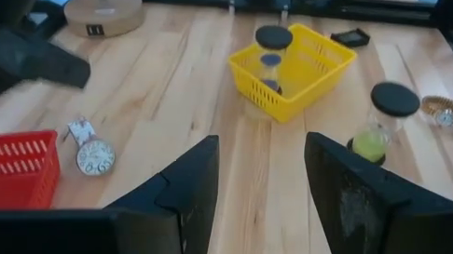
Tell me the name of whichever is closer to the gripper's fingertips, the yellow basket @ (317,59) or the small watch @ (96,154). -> The small watch.
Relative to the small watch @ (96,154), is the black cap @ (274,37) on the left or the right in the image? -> Right.
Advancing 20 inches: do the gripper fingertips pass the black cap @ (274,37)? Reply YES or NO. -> YES.
